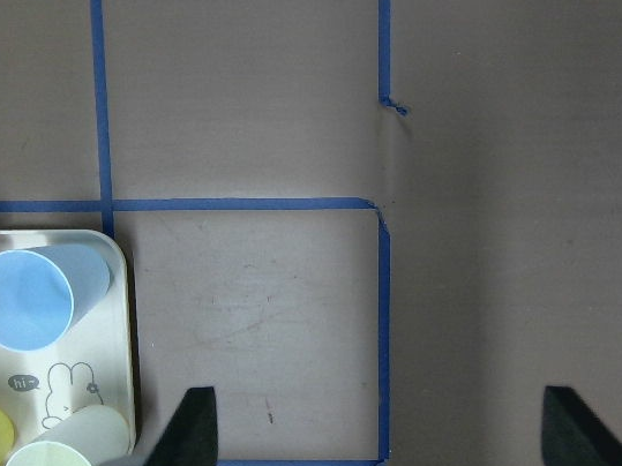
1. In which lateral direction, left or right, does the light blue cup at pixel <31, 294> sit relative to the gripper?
Left.
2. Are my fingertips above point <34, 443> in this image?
Yes.
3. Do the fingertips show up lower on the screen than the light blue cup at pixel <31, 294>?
Yes.
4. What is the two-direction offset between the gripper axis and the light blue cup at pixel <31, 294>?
Left: 26.9 cm / down: 4.5 cm.
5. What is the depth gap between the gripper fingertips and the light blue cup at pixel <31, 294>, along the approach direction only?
27.5 cm.
